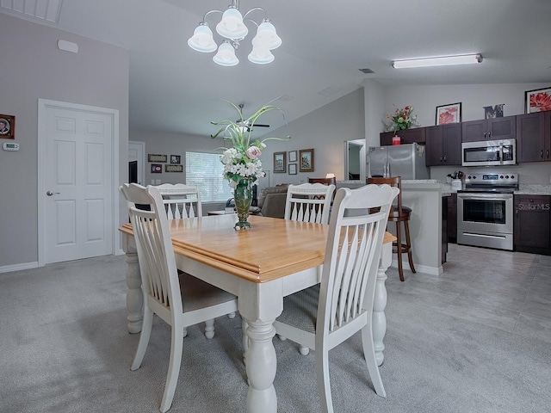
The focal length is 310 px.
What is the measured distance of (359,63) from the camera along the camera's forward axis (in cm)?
495

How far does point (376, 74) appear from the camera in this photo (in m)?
5.59

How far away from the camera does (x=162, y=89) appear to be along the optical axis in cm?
549

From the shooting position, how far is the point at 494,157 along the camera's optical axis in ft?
15.5

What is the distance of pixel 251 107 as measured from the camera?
22.4 feet

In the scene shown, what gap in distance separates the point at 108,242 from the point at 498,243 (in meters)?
5.52

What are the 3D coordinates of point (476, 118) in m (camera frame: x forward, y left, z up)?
(5.22, -3.39, 1.49)

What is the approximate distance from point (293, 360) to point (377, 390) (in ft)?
1.53

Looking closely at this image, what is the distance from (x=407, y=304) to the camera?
8.10 ft

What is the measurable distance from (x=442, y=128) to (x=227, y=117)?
4456 millimetres

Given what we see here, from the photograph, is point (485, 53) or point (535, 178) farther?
point (535, 178)

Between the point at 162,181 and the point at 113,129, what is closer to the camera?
the point at 113,129

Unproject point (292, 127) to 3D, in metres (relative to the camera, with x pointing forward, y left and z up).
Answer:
(8.17, -0.44, 2.08)

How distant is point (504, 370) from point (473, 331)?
1.43ft

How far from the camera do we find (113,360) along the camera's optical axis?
5.55 ft

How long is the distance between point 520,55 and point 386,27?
1.68 meters

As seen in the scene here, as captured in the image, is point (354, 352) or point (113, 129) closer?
point (354, 352)

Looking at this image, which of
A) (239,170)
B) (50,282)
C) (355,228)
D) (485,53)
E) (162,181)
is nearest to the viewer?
(355,228)

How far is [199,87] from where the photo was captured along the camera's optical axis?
5570 mm

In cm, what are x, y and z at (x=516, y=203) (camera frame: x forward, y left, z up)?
(439, -343, 4)

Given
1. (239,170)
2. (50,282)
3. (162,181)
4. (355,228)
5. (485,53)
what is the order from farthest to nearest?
1. (162,181)
2. (485,53)
3. (50,282)
4. (239,170)
5. (355,228)

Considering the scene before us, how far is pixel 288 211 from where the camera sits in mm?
2525

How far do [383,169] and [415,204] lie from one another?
2.49 meters
